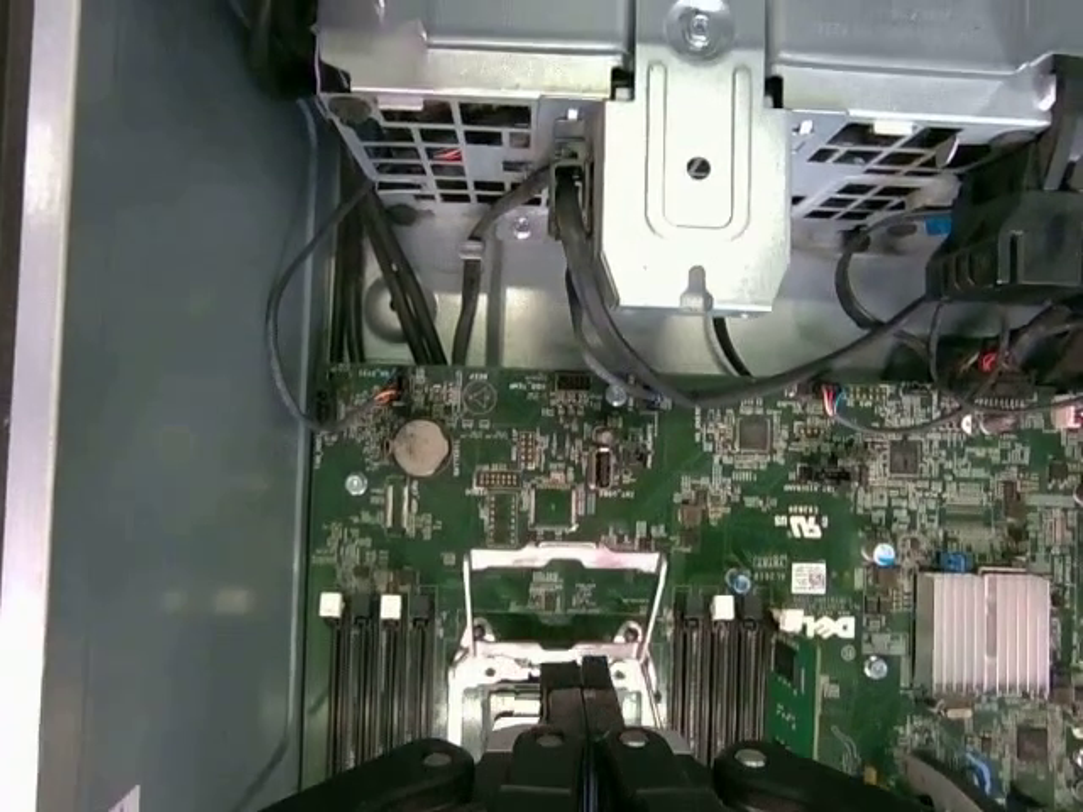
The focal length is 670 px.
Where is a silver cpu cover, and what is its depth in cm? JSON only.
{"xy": [984, 625], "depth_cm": 24.1}
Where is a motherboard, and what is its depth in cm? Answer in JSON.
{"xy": [848, 596], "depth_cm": 24.9}
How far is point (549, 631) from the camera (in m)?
0.246
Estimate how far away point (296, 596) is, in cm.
23.6
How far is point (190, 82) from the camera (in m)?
0.153
